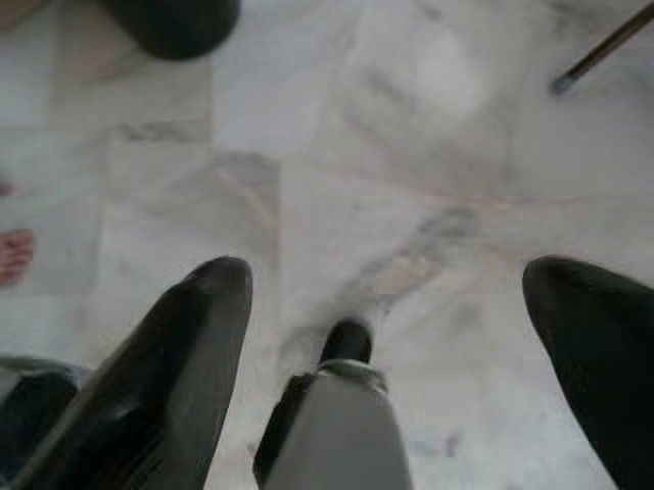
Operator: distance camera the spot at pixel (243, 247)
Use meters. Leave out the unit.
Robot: 0.70
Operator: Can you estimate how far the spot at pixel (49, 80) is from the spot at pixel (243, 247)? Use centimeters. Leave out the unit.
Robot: 58
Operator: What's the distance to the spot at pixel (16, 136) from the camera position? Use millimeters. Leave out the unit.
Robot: 850
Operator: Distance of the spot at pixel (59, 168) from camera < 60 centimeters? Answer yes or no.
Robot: No
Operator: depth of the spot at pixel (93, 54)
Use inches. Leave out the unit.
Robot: 34
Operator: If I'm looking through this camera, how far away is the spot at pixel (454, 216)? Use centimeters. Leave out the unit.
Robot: 68
